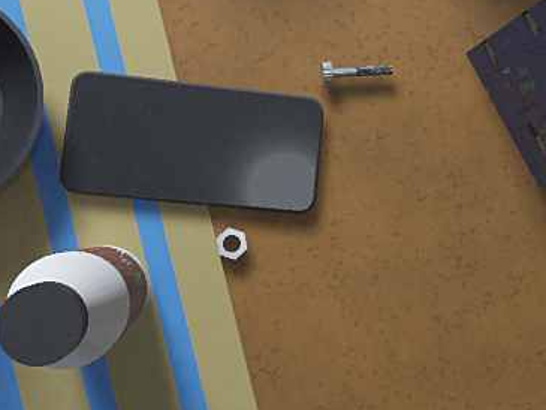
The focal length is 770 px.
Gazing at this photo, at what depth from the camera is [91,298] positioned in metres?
0.318

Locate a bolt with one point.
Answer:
[350, 72]

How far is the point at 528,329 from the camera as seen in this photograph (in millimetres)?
463

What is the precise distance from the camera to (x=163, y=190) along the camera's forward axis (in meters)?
0.443

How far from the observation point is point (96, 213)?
44.9cm

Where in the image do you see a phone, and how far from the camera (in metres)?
[190, 144], 0.445 metres

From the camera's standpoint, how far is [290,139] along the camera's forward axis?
448 mm

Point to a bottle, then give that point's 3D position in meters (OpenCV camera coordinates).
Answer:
(72,307), at (-0.073, 0.037, 0.294)
